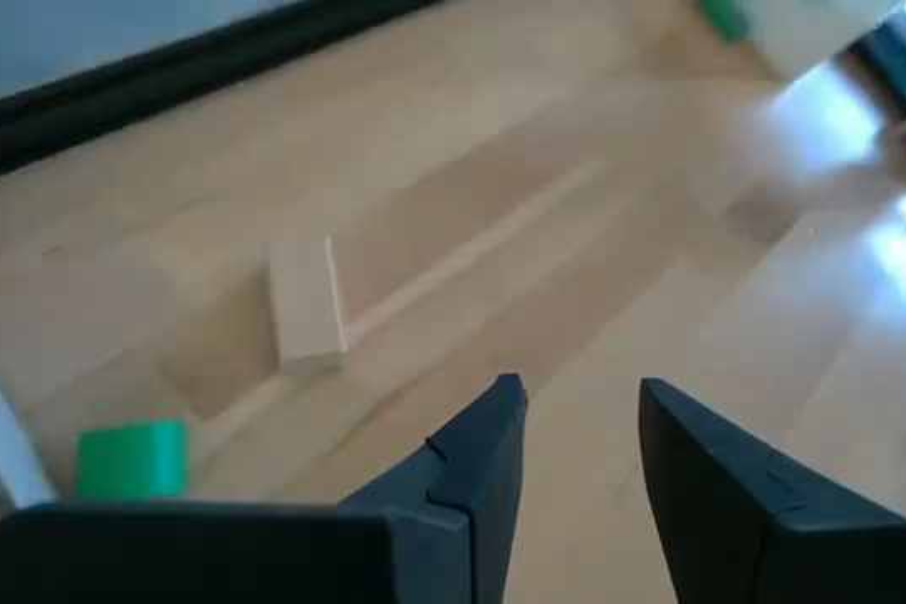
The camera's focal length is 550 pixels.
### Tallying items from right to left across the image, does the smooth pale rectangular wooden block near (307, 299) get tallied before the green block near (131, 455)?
yes

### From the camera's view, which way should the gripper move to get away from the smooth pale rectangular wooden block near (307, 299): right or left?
right

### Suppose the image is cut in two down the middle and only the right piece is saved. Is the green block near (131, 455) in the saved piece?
no

